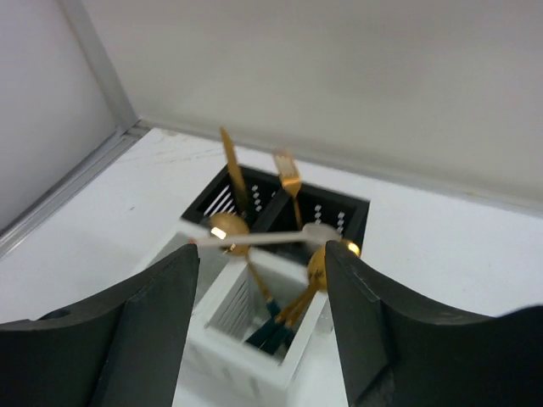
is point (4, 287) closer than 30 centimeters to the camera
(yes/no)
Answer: No
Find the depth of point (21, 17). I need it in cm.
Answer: ~58.4 centimeters
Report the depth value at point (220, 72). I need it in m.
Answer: ~0.603 meters
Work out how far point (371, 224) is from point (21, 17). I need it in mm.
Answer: ~695 millimeters
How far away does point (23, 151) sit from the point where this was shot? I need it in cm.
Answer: ~64.6 centimeters
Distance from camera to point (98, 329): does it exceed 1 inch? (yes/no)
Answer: Yes
